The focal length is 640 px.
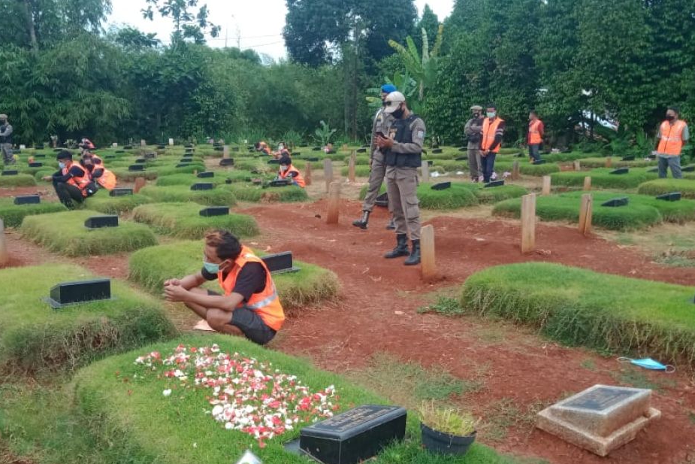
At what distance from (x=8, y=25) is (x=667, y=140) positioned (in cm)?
2900

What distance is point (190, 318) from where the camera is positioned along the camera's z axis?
19.2ft

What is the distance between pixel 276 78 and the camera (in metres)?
38.3

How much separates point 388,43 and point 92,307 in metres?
33.2

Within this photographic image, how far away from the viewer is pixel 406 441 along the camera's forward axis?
3029 mm

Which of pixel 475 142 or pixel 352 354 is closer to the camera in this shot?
pixel 352 354

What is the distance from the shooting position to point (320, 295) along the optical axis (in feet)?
20.8

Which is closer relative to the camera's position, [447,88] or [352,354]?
[352,354]

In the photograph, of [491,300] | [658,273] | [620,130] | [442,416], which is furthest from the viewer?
[620,130]

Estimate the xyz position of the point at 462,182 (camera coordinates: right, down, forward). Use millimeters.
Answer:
(2666, -1154, 14977)

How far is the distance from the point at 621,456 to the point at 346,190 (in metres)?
12.0

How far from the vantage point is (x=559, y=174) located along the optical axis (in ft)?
51.5

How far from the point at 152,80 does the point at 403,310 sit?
29853mm

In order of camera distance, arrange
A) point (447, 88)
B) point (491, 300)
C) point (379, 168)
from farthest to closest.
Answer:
point (447, 88), point (379, 168), point (491, 300)

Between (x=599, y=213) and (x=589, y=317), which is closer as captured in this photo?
(x=589, y=317)

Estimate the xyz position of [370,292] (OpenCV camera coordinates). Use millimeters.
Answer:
(239, 656, 6862)

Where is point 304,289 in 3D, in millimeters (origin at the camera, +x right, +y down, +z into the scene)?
(-421, 558, 6195)

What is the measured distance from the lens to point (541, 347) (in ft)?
17.0

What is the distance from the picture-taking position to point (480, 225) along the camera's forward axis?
10.4 meters

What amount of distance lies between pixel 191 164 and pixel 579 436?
16.3 m

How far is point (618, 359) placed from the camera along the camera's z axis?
488 centimetres

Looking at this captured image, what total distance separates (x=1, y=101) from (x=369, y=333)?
28.6m

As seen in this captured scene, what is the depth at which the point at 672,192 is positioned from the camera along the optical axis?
1199 cm
